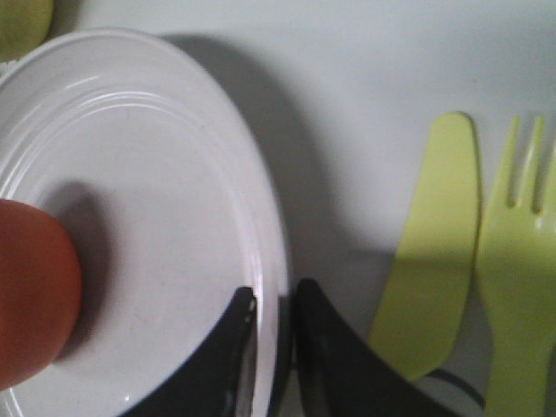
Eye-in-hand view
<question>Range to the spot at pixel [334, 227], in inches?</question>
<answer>Roughly 5.8 in.</answer>
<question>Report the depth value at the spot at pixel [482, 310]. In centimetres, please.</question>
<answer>Roughly 12.2 cm.</answer>
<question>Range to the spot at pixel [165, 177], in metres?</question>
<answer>Estimated at 0.167 m.</answer>
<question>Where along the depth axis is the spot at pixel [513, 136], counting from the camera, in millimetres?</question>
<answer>I'd say 124 mm.</answer>
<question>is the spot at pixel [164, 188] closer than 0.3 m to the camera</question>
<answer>yes</answer>
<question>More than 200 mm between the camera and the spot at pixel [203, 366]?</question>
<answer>no</answer>
